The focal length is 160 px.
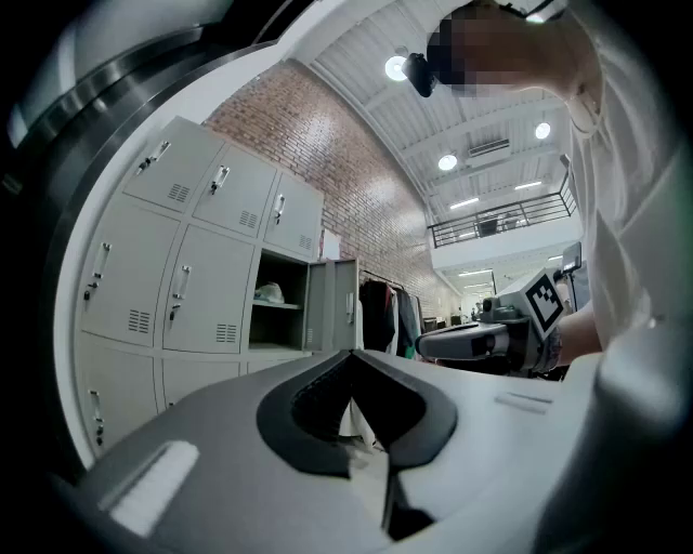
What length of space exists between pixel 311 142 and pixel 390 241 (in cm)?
180.2

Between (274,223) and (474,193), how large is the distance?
21.572ft

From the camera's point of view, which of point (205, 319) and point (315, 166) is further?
point (315, 166)

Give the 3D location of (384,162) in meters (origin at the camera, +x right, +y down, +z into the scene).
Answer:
(0.832, -2.466, 3.104)

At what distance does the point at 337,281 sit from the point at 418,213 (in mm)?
4757

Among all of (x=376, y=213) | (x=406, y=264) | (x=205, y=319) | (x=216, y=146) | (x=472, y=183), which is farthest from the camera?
(x=472, y=183)

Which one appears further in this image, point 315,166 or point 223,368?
point 315,166

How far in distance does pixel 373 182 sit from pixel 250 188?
92.81 inches

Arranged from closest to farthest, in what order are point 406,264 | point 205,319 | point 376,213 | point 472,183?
point 205,319 → point 376,213 → point 406,264 → point 472,183

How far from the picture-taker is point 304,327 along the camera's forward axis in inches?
28.54

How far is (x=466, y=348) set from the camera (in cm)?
14.5

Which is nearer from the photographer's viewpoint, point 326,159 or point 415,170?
point 326,159

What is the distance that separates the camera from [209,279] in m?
0.460

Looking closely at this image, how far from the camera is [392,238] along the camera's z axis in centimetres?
267.3

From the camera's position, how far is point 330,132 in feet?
5.920

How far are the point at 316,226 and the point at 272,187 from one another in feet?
1.008

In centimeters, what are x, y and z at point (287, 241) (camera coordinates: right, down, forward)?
(-27.5, -15.7, 72.4)

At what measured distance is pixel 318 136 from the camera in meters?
1.609

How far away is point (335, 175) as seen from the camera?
1.738 m

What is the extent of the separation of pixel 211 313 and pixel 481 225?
5795mm

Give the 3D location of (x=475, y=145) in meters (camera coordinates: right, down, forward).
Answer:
(3.602, -3.642, 3.106)

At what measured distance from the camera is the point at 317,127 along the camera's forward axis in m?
1.621

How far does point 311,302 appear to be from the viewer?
0.754 meters
